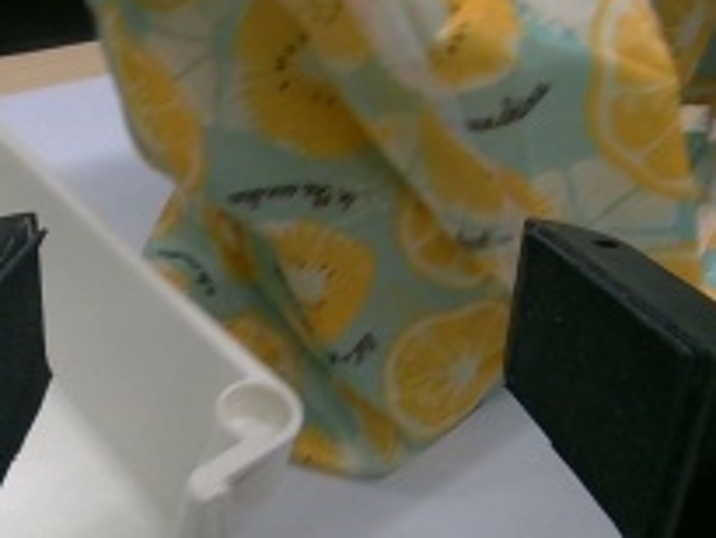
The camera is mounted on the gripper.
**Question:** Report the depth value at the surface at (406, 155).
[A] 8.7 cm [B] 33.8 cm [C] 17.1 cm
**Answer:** [C] 17.1 cm

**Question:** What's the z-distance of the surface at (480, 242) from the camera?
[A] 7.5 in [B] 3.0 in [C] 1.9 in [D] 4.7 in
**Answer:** [A] 7.5 in

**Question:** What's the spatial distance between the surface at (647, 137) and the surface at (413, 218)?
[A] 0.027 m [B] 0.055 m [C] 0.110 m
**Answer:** [B] 0.055 m

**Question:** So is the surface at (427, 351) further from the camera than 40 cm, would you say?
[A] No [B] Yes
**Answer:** [A] No

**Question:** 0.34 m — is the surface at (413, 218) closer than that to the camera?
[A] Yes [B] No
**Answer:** [A] Yes

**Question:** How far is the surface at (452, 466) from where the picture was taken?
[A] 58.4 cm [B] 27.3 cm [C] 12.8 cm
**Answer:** [B] 27.3 cm

